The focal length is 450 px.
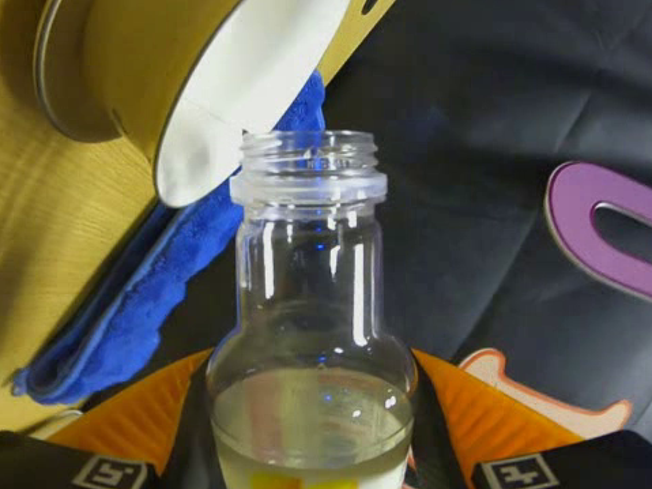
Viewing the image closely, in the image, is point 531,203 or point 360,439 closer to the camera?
point 360,439

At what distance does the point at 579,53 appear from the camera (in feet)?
1.697

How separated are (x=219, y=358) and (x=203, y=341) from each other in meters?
0.430

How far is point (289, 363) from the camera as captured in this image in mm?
110

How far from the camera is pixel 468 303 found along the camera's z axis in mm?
527

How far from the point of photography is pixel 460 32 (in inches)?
21.10

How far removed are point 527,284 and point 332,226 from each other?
502 mm

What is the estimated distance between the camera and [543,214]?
1.767 ft

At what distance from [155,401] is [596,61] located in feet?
2.335

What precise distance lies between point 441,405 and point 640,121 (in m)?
0.692

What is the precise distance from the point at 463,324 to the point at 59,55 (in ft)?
1.715

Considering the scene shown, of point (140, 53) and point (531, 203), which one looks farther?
point (531, 203)

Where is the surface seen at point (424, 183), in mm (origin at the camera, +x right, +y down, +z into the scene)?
(128, -88, 550)

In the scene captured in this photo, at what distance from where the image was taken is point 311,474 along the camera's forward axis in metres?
0.104

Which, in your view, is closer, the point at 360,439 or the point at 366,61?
the point at 360,439

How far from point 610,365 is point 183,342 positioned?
0.583 metres

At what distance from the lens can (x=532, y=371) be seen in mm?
508

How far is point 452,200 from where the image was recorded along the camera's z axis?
547 mm

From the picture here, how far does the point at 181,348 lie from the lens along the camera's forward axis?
516 mm

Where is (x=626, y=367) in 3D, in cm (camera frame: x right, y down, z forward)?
(43.6, 23.2, 51.1)

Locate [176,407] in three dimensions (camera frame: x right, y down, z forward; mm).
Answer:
(-41, 54, 110)
